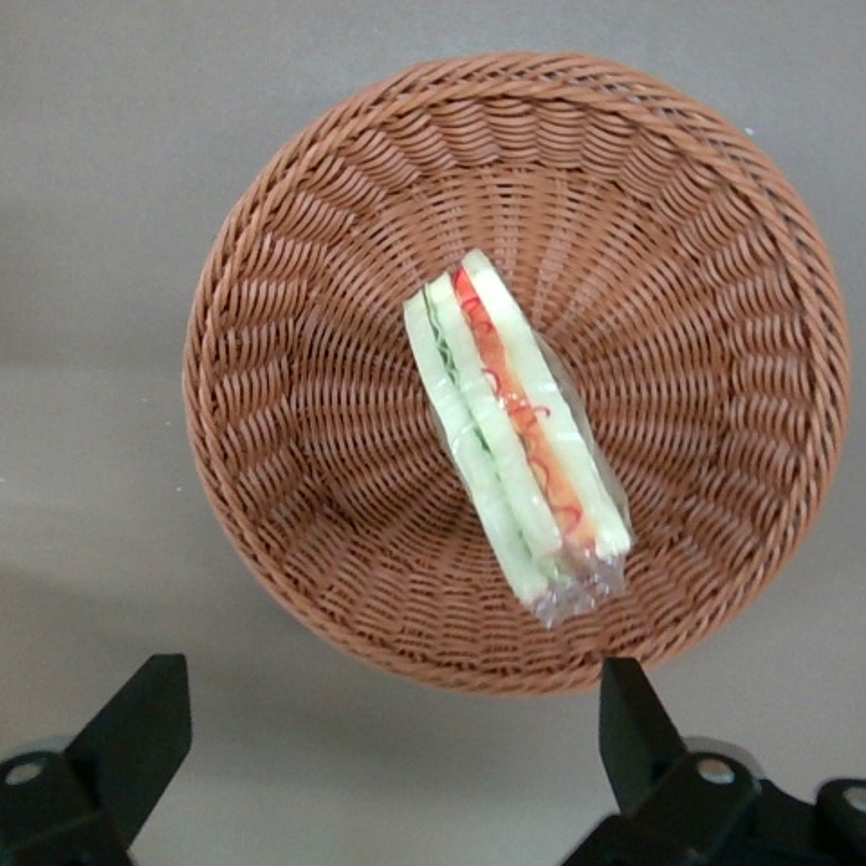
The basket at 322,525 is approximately 29 cm in width.
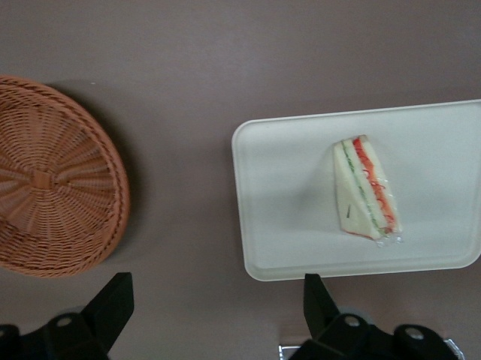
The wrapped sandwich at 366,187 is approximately 7 cm in width.
